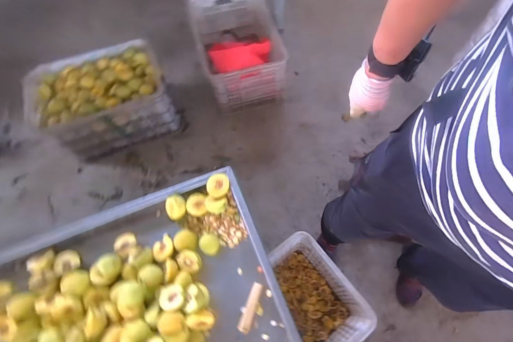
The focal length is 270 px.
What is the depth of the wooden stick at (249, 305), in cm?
69.0
